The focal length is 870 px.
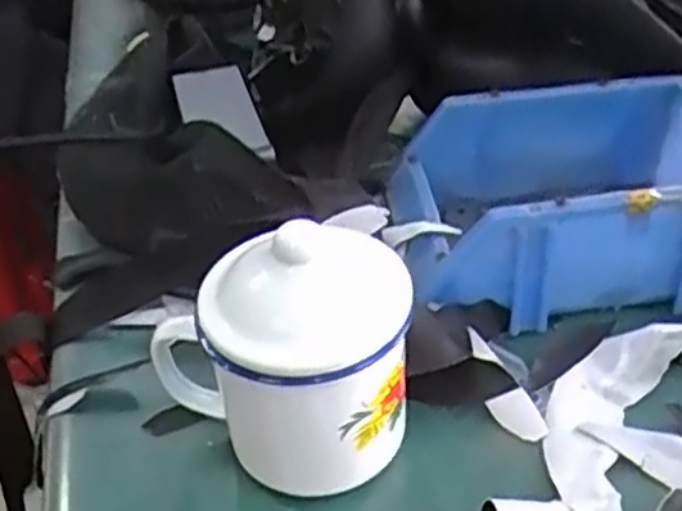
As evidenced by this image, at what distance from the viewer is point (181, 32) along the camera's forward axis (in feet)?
2.19

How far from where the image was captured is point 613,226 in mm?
425

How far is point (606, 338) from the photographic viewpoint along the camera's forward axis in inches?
17.09

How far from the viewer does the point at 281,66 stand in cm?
55.9

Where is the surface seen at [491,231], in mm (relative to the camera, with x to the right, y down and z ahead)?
(72, -11, 413)

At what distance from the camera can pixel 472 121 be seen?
0.49 metres

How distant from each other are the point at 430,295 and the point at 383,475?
0.309 feet

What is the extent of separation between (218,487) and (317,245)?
0.13m

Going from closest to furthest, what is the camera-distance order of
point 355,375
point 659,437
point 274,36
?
1. point 355,375
2. point 659,437
3. point 274,36

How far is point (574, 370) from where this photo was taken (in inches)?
16.62

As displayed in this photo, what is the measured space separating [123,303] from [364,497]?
6.70 inches

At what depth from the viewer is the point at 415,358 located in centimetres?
40.0

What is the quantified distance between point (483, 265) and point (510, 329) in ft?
0.14

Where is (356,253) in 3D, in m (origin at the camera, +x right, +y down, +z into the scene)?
(0.006, -0.001, 0.344)

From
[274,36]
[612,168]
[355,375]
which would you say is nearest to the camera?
[355,375]

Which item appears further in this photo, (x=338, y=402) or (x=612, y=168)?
(x=612, y=168)

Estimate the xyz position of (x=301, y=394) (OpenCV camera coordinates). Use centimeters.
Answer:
(-1.5, 5.2, 32.9)

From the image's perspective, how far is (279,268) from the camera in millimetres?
339

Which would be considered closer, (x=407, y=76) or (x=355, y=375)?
(x=355, y=375)

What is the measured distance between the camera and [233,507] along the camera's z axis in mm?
383

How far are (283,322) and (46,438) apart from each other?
0.502 feet

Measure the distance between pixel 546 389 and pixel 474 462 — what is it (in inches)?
2.10
